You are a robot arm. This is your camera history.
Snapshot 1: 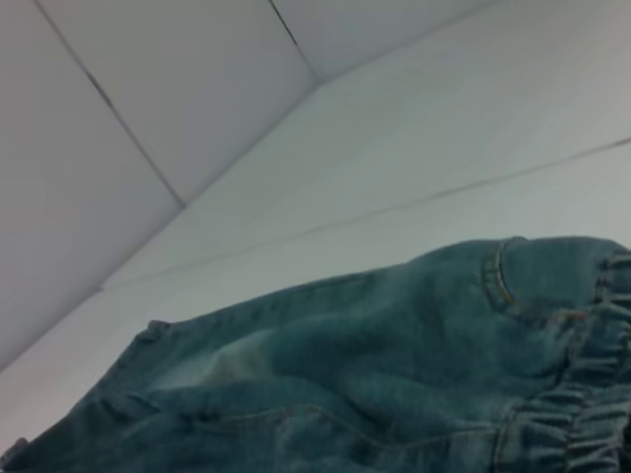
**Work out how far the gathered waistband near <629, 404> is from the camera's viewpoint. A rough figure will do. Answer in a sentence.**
I'd estimate 27 cm.

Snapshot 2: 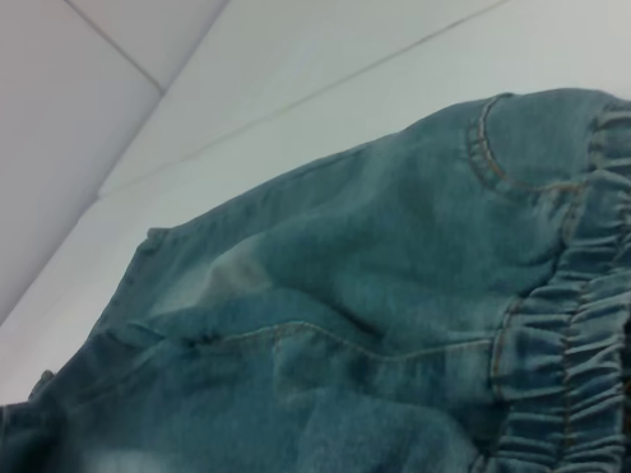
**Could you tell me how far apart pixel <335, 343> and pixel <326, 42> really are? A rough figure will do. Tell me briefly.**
Roughly 44 cm.

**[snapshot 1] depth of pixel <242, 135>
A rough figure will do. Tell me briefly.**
Estimated at 121 cm.

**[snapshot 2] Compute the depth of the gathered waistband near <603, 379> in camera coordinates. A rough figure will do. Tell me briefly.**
Close to 23 cm.

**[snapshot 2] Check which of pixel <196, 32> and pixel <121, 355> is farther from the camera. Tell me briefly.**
Pixel <196, 32>, by depth.

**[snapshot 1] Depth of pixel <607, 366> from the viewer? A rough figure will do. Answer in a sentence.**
The depth is 30 cm.

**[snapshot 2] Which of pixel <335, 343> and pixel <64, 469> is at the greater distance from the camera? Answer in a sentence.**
That's pixel <64, 469>.

